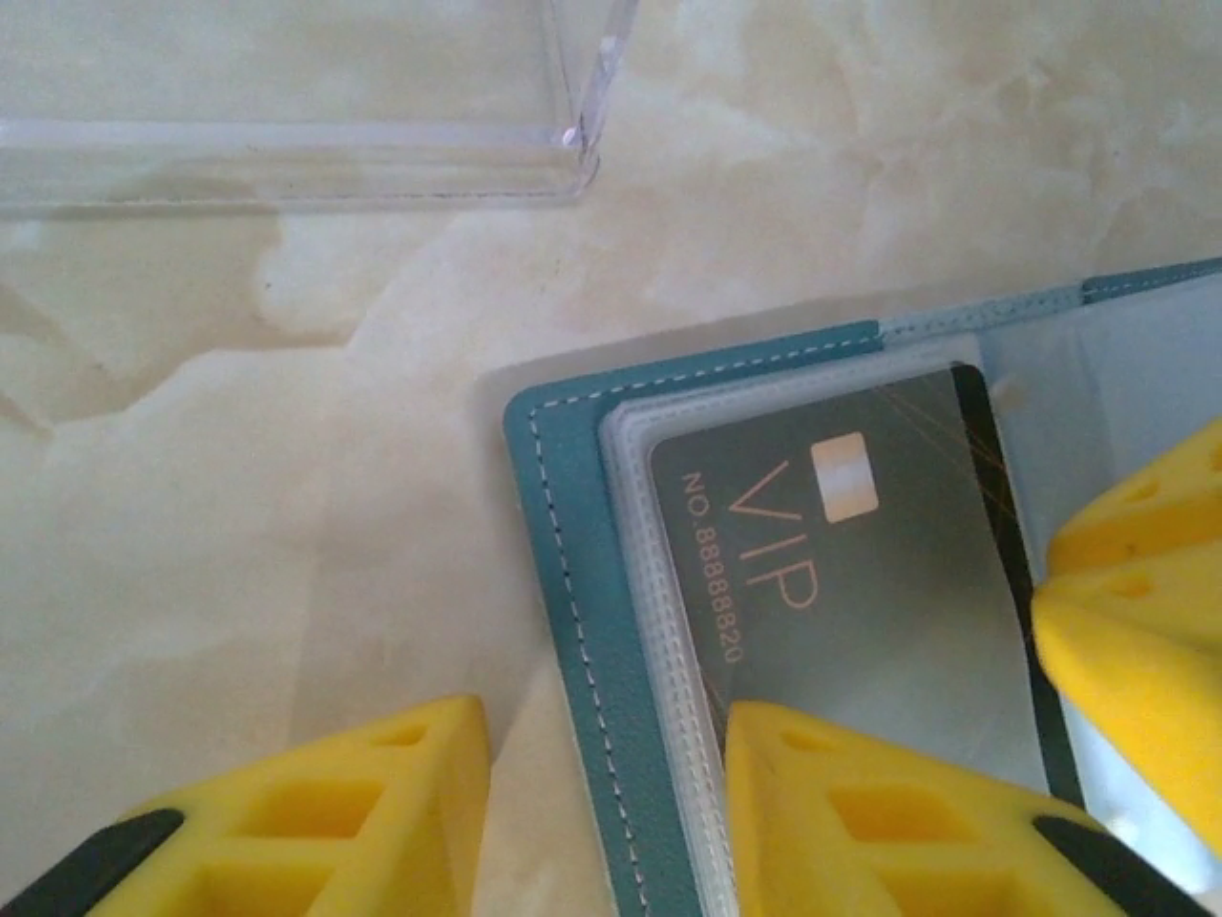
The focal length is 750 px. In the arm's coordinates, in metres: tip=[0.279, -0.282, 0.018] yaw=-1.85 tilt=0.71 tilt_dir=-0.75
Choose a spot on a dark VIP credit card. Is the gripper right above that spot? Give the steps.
Dark VIP credit card: pixel (837, 526)
Going straight down, the gripper lands at: (602, 737)
Offset right in the image ≈ 0.032 m
Offset up in the image ≈ 0.028 m
Image right, in the arm's axes = (cos(yaw), sin(yaw)) = (cos(-1.85), sin(-1.85)) = (-0.276, -0.961)
Image up, in the arm's axes = (-sin(yaw), cos(yaw)) = (0.961, -0.276)
Move = offset right * image right + offset up * image up = 0.032 * (-0.276, -0.961) + 0.028 * (0.961, -0.276) = (0.018, -0.038) m
Target = tip + move = (0.279, -0.282) + (0.018, -0.038) = (0.297, -0.320) m
Length of the move = sqrt(0.018^2 + (-0.038)^2) = 0.042 m
Lined up (within 0.02 m)? 0.042 >= 0.02, so no
